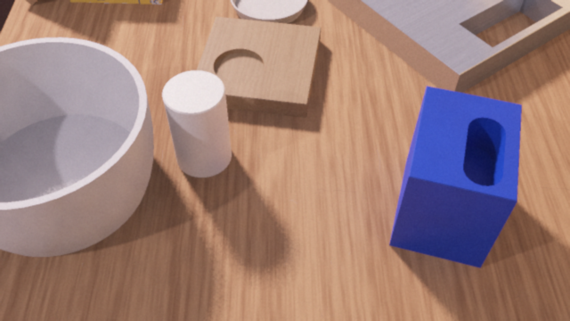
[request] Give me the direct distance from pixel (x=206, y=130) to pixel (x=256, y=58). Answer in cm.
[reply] 12.2
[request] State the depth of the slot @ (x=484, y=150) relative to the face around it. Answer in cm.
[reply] 2.7
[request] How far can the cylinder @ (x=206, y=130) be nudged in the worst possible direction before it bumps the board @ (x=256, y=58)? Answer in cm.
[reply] 3.0
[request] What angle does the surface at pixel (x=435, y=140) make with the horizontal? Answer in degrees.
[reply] 0
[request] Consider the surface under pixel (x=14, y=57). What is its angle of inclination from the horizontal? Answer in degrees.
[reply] 89
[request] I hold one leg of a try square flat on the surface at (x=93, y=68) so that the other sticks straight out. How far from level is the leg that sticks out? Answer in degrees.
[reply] 3
